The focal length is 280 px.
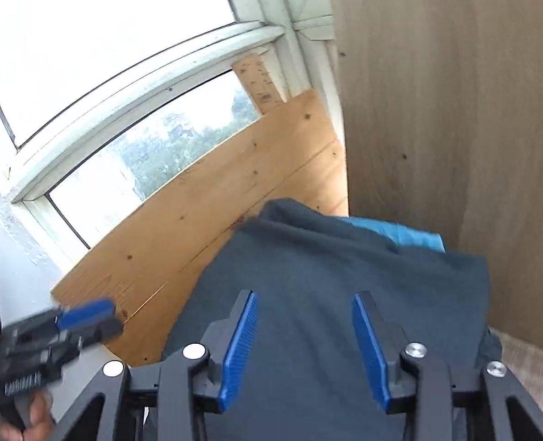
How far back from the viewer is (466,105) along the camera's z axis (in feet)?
0.728

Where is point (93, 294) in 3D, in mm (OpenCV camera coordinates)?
(-189, 75, 245)

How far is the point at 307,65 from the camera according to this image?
40.6 centimetres

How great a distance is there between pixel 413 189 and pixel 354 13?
0.236 meters

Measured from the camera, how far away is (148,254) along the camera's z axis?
28.8cm

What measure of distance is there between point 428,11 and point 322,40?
0.185 metres

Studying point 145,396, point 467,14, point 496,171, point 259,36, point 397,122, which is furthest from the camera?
point 259,36

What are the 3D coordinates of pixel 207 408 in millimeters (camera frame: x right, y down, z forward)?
(-20, 55, 68)

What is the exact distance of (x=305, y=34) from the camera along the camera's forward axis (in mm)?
368

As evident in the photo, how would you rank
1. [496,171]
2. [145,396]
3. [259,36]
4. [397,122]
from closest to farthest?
[145,396] < [496,171] < [397,122] < [259,36]

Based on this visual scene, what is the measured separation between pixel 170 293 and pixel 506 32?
457 millimetres

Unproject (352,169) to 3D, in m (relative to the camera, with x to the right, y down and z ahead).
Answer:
(0.115, -0.073, 0.385)

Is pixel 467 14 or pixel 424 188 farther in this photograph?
pixel 424 188

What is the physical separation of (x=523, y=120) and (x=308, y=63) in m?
0.330

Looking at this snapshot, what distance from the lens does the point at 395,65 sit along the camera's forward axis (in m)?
0.261

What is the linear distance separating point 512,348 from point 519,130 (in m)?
0.283

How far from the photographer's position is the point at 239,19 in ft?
1.248

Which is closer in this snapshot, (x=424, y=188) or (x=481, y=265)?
(x=481, y=265)

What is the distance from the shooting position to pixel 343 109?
348 mm

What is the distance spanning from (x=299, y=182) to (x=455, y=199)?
0.736 ft

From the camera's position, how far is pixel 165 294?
0.306 metres

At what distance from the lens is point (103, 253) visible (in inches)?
9.85
